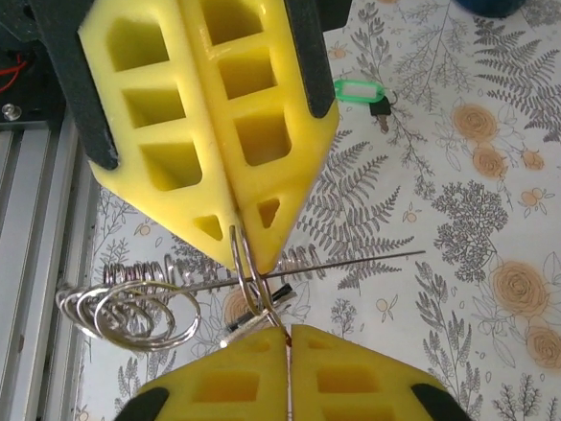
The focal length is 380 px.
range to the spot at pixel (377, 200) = 11.6 inches
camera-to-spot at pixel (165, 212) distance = 3.0 inches
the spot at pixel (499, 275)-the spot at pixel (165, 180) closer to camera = the spot at pixel (165, 180)
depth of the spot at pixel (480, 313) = 10.4 inches
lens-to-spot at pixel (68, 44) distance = 2.8 inches
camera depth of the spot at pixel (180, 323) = 10.0 inches
